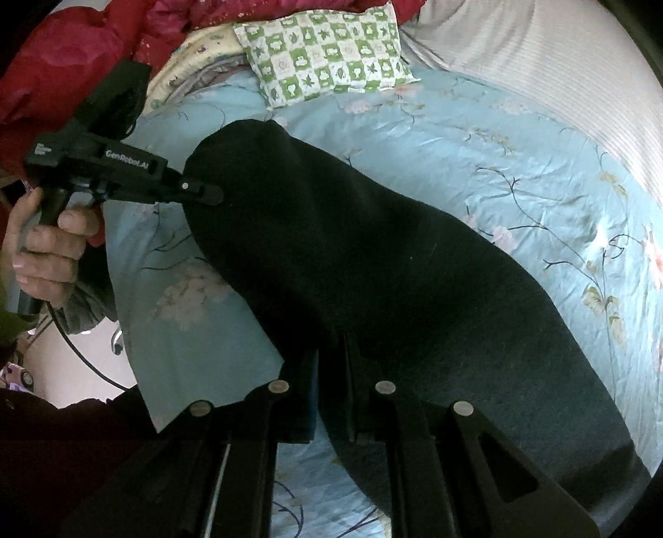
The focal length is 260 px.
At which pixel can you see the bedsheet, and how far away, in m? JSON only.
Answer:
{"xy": [518, 145], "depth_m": 0.246}

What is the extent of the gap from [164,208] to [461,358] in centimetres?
30.1

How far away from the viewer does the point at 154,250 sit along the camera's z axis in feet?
0.673

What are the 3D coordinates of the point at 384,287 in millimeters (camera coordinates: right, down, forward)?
(30, 6, 137)

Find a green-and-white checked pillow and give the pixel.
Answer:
[327, 49]

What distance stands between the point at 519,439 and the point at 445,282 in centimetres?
10.5

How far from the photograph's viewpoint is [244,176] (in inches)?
7.49

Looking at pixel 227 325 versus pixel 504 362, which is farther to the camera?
pixel 227 325

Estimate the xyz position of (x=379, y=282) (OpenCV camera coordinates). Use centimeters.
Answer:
(2.8, 0.4, 13.9)

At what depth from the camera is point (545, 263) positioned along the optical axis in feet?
0.513

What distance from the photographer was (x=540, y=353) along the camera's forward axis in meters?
0.103

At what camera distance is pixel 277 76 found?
34.2cm

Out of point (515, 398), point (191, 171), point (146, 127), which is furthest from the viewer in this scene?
point (146, 127)

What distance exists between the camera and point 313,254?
14.9 centimetres

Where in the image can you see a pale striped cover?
[539,54]

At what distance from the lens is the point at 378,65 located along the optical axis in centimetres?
36.8

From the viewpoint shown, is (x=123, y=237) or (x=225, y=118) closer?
(x=123, y=237)

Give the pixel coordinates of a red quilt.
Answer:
(83, 45)

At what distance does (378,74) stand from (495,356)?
517mm

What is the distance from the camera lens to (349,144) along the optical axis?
272 millimetres

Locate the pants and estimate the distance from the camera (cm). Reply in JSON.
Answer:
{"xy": [393, 269], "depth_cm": 14.1}

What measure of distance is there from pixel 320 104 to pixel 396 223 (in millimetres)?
323
